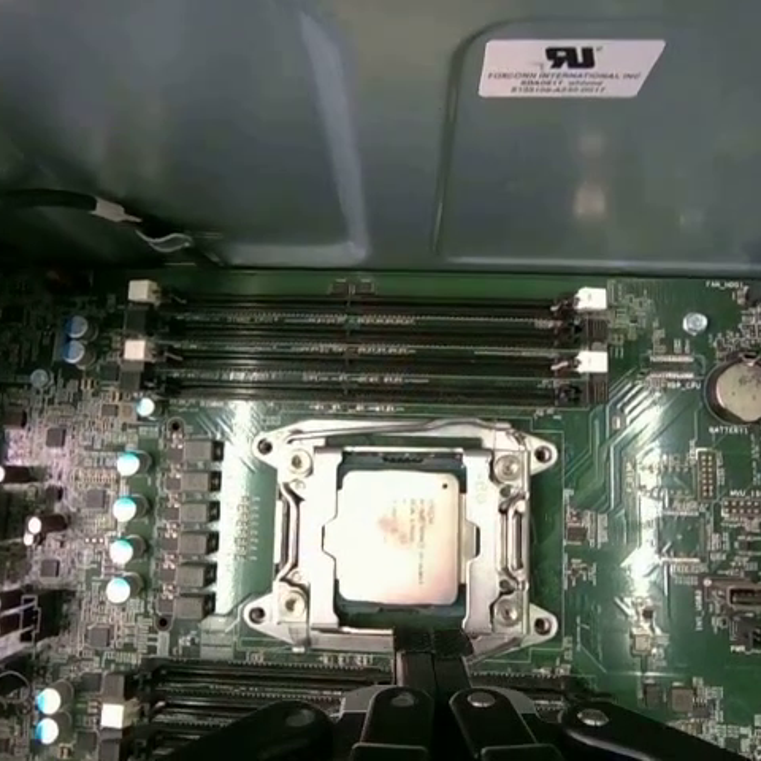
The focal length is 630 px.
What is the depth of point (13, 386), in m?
0.22
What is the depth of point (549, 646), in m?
0.20
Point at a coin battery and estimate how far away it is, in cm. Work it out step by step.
Position in the image: (742, 390)
Edge pixels: (742, 354), (742, 424)
Apparent size = 424 − 354 = 70 px
Actual size ≈ 2.3 cm
Distance = focal length × actual size / apparent size = 630 × 2.3 / 70 = 20.7 cm
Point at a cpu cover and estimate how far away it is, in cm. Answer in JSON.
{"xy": [400, 444], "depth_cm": 21.1}
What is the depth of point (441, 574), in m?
0.20
